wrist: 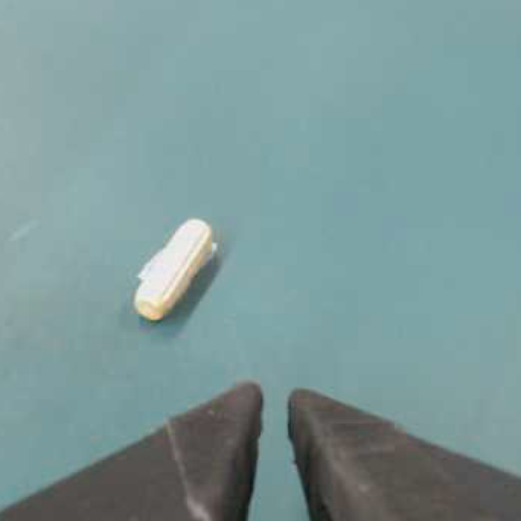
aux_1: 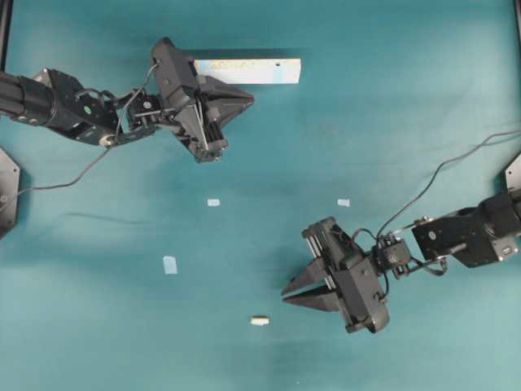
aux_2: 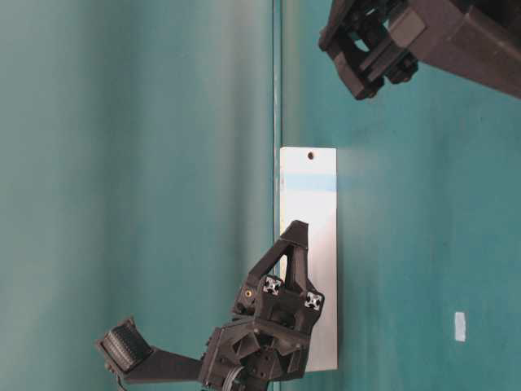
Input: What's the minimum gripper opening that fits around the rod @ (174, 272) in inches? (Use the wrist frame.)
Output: 0.4in.
